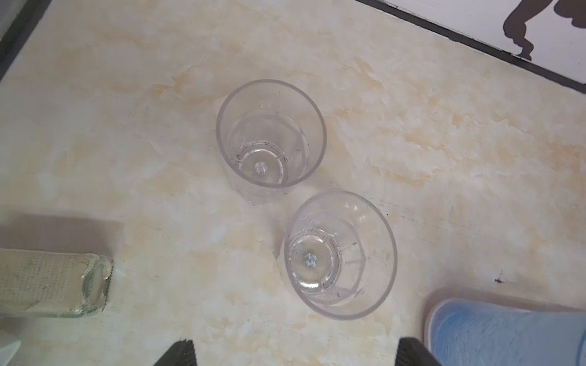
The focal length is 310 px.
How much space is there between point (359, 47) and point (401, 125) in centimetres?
10.9

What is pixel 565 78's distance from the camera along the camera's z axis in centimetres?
47.8

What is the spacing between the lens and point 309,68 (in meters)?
0.363

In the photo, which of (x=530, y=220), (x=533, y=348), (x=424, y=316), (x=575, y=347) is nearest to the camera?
(x=575, y=347)

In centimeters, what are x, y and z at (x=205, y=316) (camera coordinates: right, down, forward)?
(-7.6, 10.8, 26.5)

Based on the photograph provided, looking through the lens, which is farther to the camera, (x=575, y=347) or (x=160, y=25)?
(x=160, y=25)

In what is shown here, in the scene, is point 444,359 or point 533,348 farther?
point 444,359

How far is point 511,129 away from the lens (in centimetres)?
40.0

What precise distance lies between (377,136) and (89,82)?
0.307 meters

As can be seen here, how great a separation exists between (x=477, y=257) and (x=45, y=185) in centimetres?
43.2

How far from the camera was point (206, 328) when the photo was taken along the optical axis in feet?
0.861

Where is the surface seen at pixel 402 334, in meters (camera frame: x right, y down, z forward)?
(0.107, 0.138, 0.297)

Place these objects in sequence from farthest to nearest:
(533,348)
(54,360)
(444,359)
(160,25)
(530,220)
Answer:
(530,220) → (160,25) → (444,359) → (54,360) → (533,348)

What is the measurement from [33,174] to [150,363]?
0.184 metres

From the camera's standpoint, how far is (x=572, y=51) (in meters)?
0.451

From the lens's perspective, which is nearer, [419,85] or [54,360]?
[54,360]

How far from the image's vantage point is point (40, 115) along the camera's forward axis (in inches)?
11.18

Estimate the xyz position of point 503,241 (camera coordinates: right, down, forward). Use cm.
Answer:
(24.1, 6.2, 34.9)

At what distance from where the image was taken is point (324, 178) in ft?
1.072

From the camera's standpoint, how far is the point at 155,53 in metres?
0.327

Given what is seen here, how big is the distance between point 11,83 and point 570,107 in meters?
0.678

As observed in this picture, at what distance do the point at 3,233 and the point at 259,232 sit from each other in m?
0.210

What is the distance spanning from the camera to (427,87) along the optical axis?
39.1cm
